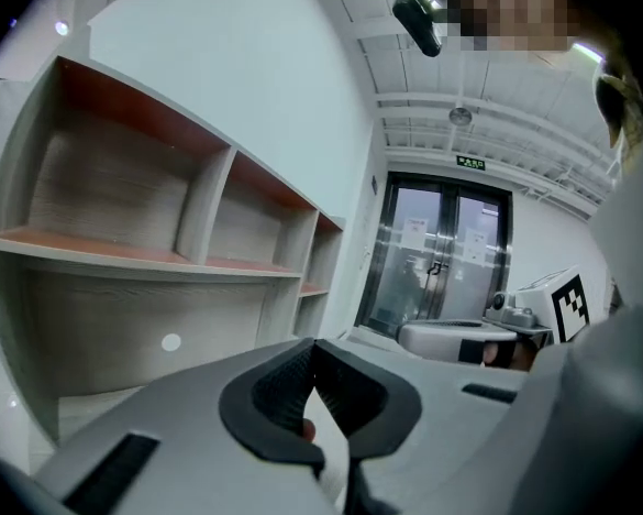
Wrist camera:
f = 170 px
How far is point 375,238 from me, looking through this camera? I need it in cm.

Approx. 218.1 cm.

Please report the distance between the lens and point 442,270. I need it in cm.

Approx. 191.1 cm.

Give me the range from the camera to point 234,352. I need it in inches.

Approx. 18.6 in.

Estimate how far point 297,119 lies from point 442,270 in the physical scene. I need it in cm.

Approx. 228.2 cm.

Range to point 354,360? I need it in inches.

Approx. 2.9 in.

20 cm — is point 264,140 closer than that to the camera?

No.

